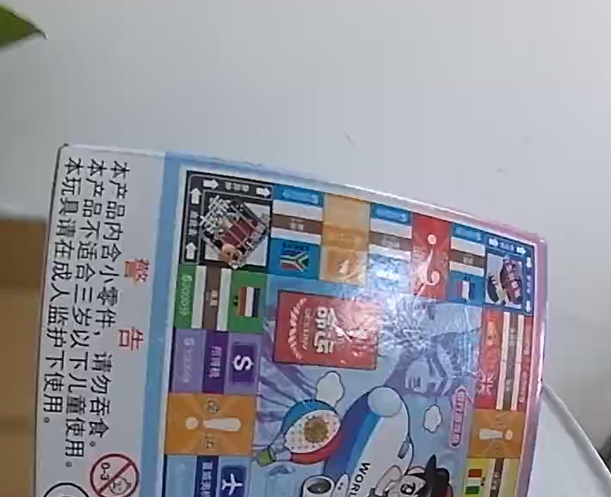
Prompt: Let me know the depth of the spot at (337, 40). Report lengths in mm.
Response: 612 mm.

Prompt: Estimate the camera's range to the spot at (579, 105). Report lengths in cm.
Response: 80.2 cm.

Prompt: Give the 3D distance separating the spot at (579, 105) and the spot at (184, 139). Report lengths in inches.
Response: 25.6 in.

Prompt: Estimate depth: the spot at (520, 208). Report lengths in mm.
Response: 875 mm.

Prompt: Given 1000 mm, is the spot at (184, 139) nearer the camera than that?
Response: Yep.

